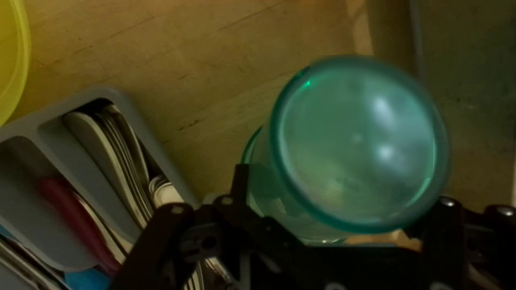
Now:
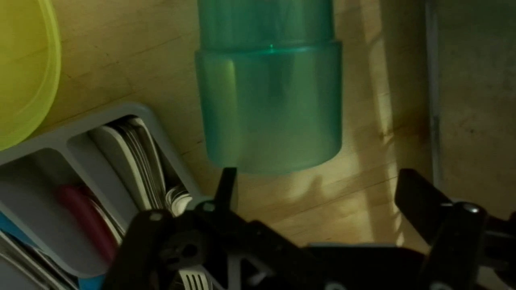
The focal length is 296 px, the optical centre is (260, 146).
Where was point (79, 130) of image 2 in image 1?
[49, 116]
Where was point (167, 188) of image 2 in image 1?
[150, 178]
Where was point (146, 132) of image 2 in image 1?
[124, 120]
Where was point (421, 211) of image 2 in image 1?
on the gripper
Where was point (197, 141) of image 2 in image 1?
[179, 128]
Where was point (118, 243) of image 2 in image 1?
[105, 236]
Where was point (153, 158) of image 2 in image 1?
[135, 147]
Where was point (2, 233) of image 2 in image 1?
out of view
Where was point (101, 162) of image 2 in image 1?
[78, 151]
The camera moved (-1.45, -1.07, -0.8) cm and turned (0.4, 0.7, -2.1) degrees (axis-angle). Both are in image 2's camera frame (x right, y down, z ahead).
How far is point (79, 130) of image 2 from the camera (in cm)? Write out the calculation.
Match in image 1: (49, 116)
Lens distortion: small
With the camera's turn undone = (49, 116) rotated by (-0.4, -0.7, 2.1) degrees = (45, 110)
Parallax in x = 45 − 79 = -34 px
Pixels from centre = 45 − 260 = -215 px
Depth = (focal length × move right − pixels from centre × move ahead) / parallax = (296 × (-1.45) − (-215) × (-0.8)) / (-34) = (-429.2 − 172) / (-34) = -601.2 / (-34) = 17.7 cm
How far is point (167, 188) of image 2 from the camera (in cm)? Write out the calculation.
Match in image 1: (150, 178)
Lens distortion: small
With the camera's turn undone = (150, 178) rotated by (-0.4, -0.7, 2.1) degrees = (145, 176)
Parallax in x = 145 − 167 = -22 px
Pixels from centre = 145 − 260 = -115 px
Depth = (focal length × move right − pixels from centre × move ahead) / parallax = (296 × (-1.45) − (-115) × (-0.8)) / (-22) = (-429.2 − 92) / (-22) = -521.2 / (-22) = 23.7 cm
